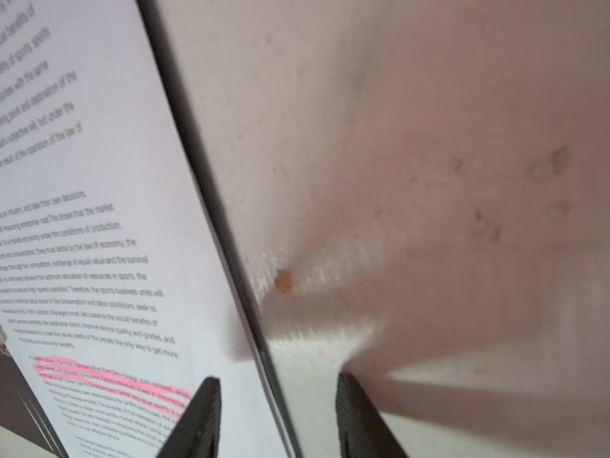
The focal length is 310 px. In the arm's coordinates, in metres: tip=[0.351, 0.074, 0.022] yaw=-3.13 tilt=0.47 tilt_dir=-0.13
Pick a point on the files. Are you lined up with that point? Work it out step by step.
Files: at (61, 179)
Spot straight below the gripper: (289, 362)
Offset right in the image: about -0.090 m
Offset up in the image: about 0.048 m
Image right, in the arm's axes = (cos(yaw), sin(yaw)) = (cos(-3.13), sin(-3.13)) = (-1.000, -0.012)
Image up, in the arm's axes = (-sin(yaw), cos(yaw)) = (0.012, -1.000)
Move = offset right * image right + offset up * image up = -0.090 * (-1.000, -0.012) + 0.048 * (0.012, -1.000) = (0.091, -0.047) m
New position = tip + move = (0.351, 0.074) + (0.091, -0.047) = (0.442, 0.027) m
Length of the move = sqrt(0.091^2 + (-0.047)^2) = 0.102 m
Lined up (within 0.02 m)? 0.102 >= 0.02, so no
